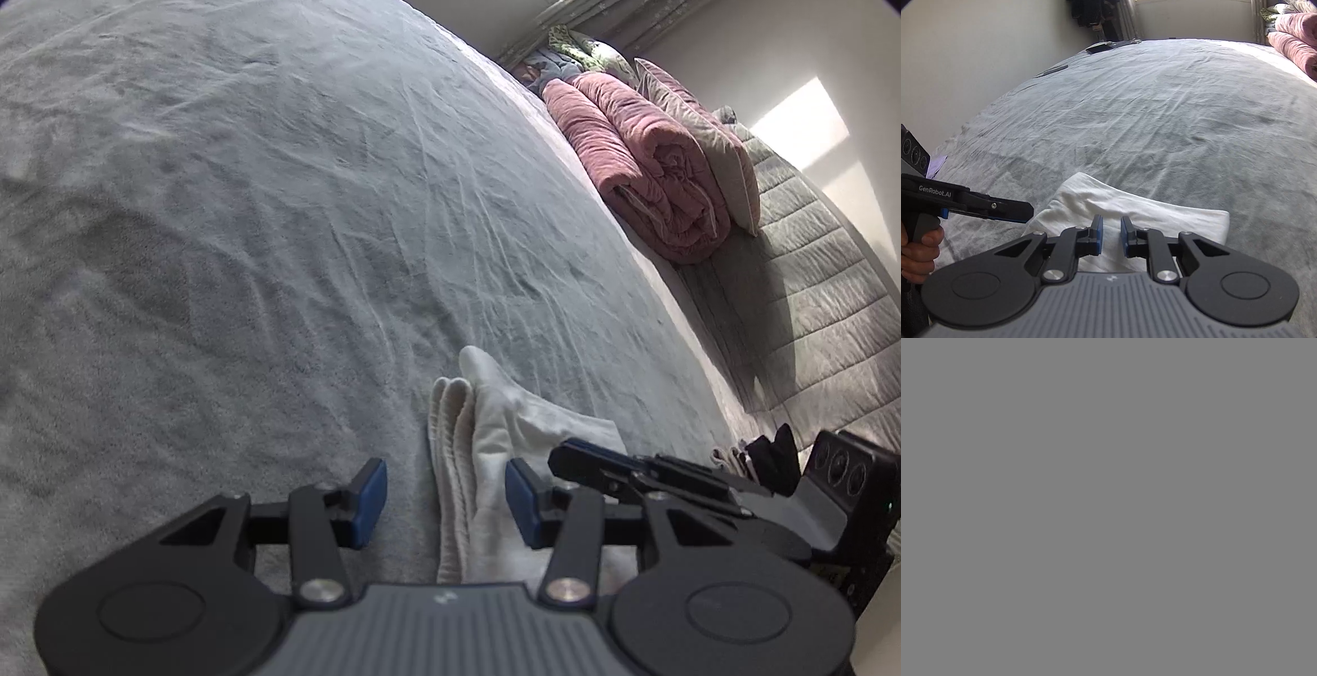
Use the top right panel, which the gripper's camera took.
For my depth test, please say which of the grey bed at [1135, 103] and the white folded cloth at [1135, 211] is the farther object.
the grey bed
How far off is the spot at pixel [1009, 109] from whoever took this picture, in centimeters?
That's 64.5 centimeters.
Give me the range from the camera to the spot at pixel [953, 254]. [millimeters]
Approximately 206 millimeters.
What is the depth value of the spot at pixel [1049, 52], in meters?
That's 1.687 meters.
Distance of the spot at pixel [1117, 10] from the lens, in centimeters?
Maybe 171.5 centimeters.
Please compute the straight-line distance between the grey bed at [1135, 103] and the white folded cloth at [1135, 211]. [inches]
Best guess: 11.3 inches.
